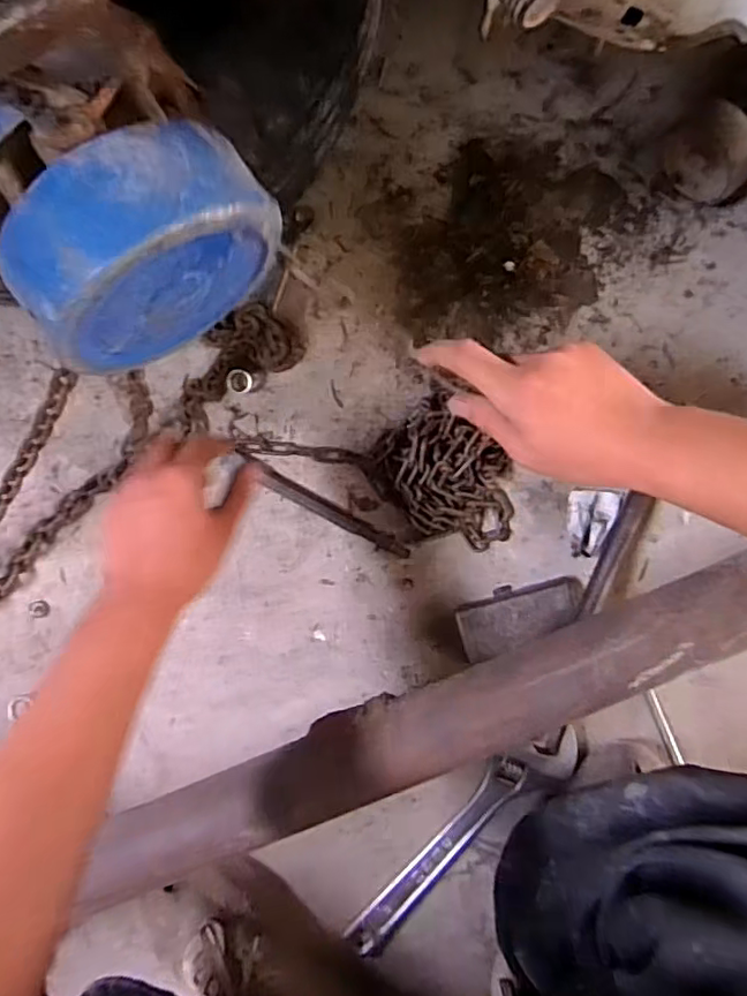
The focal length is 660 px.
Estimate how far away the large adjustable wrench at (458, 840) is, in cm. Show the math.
Edges: (346, 941), (575, 729)
Real span across the view ≈ 29.5 cm
Apparent span = √((575 - 346)² + (941 - 729)²) = 312 px
Depth = focal length · real span / apparent span = 660 · 29.5 / 312 = 62.4 cm
